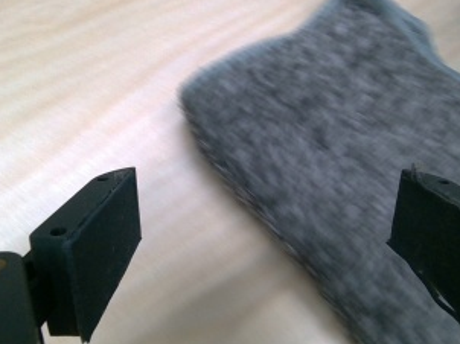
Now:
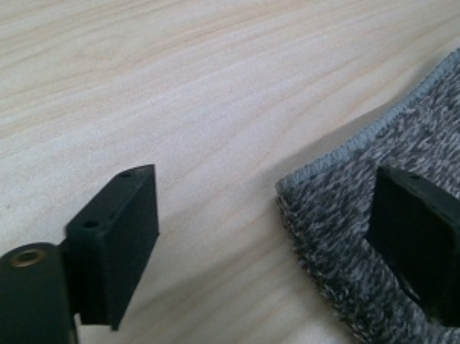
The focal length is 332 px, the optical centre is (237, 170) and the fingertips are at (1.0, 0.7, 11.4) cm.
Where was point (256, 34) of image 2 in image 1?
out of view
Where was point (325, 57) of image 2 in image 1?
[230, 10]
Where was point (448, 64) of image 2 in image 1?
[328, 3]
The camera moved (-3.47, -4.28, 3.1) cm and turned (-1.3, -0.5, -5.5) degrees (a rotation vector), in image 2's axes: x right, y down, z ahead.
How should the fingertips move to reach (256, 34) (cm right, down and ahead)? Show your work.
Match in image 1: out of view, so can't triangulate
Estimated depth ≈ 15.6 cm
Right of the camera = (x − centre x) × depth / focal length = (256 − 237) × 15.6 / 332 = 0.9 cm
Down from the camera = (y − centre y) × depth / focal length = (34 − 170) × 15.6 / 332 = -6.4 cm
Offset = (right, down, depth) − fingertips = (0.9, -6.4, 15.6) − (1.0, 0.7, 11.4) = (-0.1, -7.1, 4.2) cm
Would closing now pinch that exact spot? no
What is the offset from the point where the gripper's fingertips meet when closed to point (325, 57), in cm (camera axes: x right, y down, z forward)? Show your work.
Match in image 1: (230, 10)
Lens distortion: small
With the camera's turn undone = (230, 10) rotated by (1.3, 0.5, 5.5) degrees = (249, 1)
Shift in x = 249 − 325 = -76 px
Pixels from centre = 249 − 237 = 12 px
Depth = (focal length × move right − pixels from centre × move ahead) / shift = (332 × (-3.47) − 12 × 3.1) / (-76) = (-1152.04 − 37.2) / (-76) = -1189.24 / (-76) = 15.6 cm
Right of the camera = (x − centre x) × depth / focal length = (325 − 237) × 15.6 / 332 = 4.1 cm
Down from the camera = (y − centre y) × depth / focal length = (57 − 170) × 15.6 / 332 = -5.3 cm
Offset = (right, down, depth) − fingertips = (4.1, -5.3, 15.6) − (1.0, 0.7, 11.4) = (3.1, -6.0, 4.2) cm
Would closing now pinch that exact spot? no
